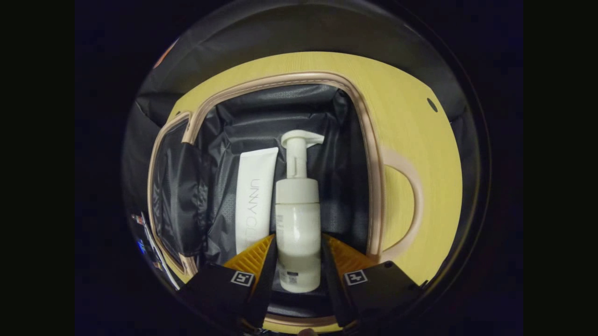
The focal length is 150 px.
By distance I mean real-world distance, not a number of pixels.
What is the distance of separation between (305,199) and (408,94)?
1.112 ft

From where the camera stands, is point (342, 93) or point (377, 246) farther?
point (342, 93)

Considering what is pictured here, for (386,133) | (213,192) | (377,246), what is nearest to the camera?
(377,246)

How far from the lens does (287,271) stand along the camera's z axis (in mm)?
103

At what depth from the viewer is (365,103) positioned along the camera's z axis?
112 millimetres

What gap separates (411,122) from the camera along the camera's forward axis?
0.660 feet

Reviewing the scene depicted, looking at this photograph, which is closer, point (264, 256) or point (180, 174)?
point (264, 256)

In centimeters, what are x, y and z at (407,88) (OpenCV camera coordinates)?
(25.2, -21.7, 21.8)

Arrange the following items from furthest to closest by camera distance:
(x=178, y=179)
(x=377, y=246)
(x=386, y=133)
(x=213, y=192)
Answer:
(x=386, y=133) > (x=213, y=192) > (x=178, y=179) > (x=377, y=246)

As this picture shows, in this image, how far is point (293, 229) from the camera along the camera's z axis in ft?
0.371

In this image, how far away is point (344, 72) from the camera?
24.5 cm

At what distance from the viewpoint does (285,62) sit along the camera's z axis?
0.278 meters

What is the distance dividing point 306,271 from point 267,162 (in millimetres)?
144

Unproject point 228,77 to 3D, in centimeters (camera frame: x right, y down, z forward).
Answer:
(-20.6, -30.0, 29.8)

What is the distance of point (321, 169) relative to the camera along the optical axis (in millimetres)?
169

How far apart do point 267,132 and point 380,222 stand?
0.175 meters

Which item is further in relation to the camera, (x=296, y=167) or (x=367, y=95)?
(x=367, y=95)

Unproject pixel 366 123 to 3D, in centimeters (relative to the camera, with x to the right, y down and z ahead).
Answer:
(5.6, -4.5, 11.0)

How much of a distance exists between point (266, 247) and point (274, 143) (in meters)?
0.136

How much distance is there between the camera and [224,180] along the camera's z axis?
0.580 ft

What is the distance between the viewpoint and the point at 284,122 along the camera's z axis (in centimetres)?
18.8

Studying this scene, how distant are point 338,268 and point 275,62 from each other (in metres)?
0.461
